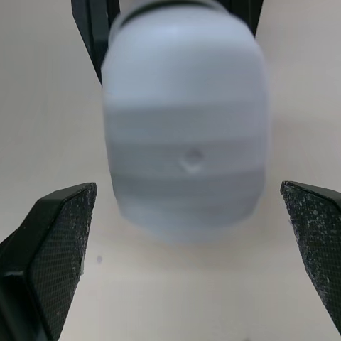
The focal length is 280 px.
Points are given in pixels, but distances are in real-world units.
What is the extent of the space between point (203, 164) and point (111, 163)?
0.03m

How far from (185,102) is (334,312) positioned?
0.230 ft

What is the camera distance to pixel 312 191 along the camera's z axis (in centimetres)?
8.5

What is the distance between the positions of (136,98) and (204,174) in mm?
31

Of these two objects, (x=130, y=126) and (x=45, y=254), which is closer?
(x=45, y=254)

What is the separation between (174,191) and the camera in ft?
0.29

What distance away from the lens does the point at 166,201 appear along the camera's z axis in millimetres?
91

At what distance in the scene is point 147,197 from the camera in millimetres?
92

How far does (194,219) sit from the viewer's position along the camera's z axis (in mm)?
95

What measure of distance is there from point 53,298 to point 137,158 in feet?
0.15

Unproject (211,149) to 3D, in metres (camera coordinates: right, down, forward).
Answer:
(0.013, -0.006, 0.086)

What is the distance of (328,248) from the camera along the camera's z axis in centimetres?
7.5

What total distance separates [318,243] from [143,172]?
0.06 metres

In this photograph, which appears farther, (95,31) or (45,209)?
(95,31)

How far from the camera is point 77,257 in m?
0.08

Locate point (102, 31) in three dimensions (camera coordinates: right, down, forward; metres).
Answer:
(-0.026, -0.053, 0.104)

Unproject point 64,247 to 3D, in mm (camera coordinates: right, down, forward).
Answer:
(-27, 20, 71)

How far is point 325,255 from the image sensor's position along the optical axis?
7.7 centimetres

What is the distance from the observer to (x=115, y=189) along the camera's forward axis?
9.8cm
